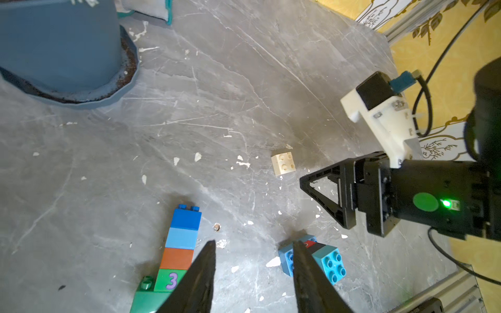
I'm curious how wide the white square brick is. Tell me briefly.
Approximately 3.7 cm.
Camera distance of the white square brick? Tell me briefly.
Around 29.0 cm.
